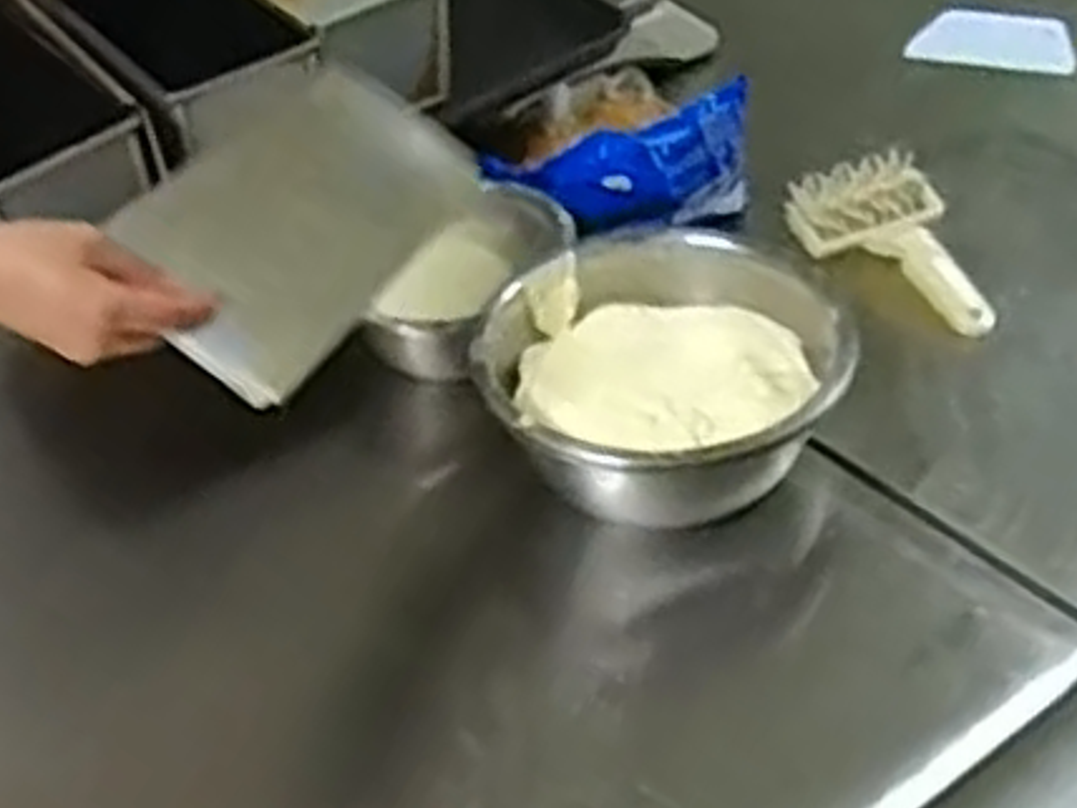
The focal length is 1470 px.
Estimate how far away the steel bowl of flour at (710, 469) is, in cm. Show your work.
Opposite edges: (470, 366), (856, 366)
Real size ≈ 27.2 cm
Size in the image = 856 − 470 = 386 px
Depth = focal length × real size / size in the image = 1470 × 27.2 / 386 = 103.6 cm
